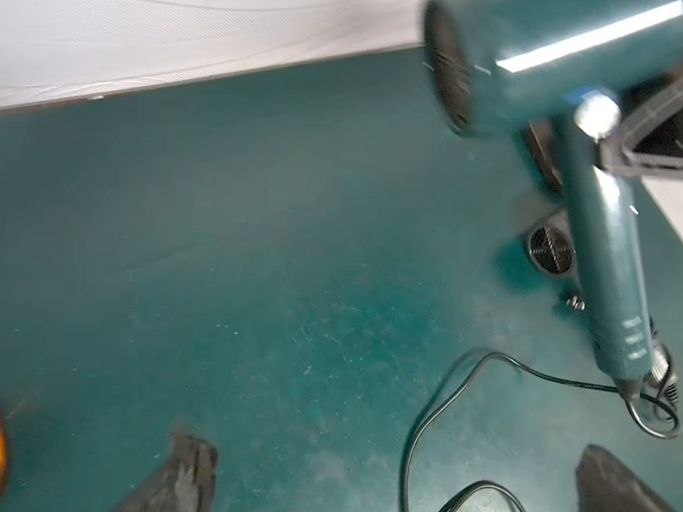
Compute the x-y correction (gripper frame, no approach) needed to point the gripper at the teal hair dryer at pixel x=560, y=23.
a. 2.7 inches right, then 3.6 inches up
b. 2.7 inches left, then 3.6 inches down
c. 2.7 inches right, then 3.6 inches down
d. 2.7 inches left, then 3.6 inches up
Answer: a. 2.7 inches right, then 3.6 inches up
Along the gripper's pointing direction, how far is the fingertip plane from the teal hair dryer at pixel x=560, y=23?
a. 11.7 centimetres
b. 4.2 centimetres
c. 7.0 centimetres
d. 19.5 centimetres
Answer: a. 11.7 centimetres
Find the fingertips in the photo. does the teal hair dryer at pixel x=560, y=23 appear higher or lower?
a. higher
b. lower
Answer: a. higher
